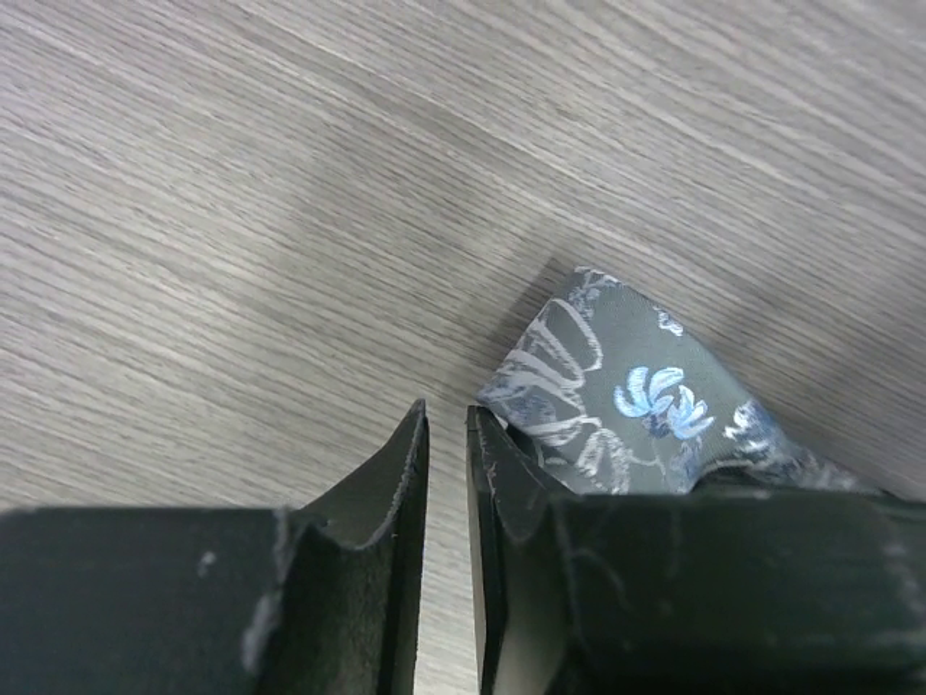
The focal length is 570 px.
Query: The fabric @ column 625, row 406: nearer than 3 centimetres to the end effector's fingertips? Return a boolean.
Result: false
